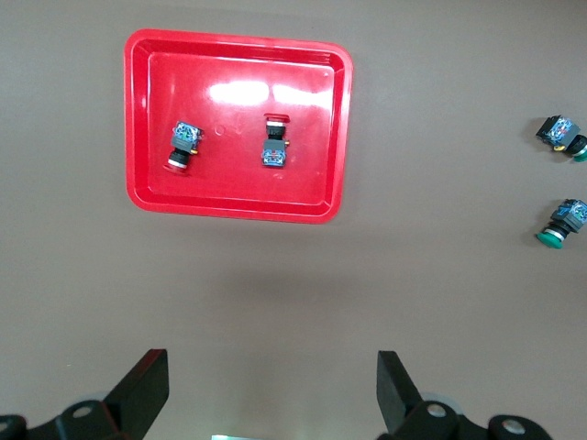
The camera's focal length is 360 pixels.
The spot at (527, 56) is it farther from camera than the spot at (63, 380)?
no
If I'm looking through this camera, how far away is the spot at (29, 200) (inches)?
about 22.9 inches
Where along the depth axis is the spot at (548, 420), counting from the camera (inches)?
about 26.0 inches
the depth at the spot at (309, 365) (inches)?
about 25.1 inches
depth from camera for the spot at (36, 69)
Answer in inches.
about 21.3 inches
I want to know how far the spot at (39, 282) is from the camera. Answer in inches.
about 24.0 inches
